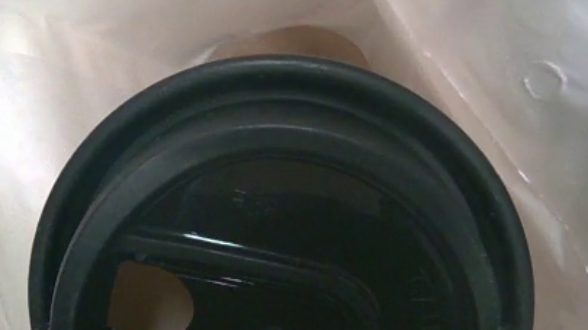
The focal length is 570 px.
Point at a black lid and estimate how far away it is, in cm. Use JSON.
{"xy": [339, 231], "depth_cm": 8.6}
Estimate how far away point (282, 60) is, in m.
0.094
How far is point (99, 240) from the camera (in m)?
0.084
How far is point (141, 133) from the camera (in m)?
0.096
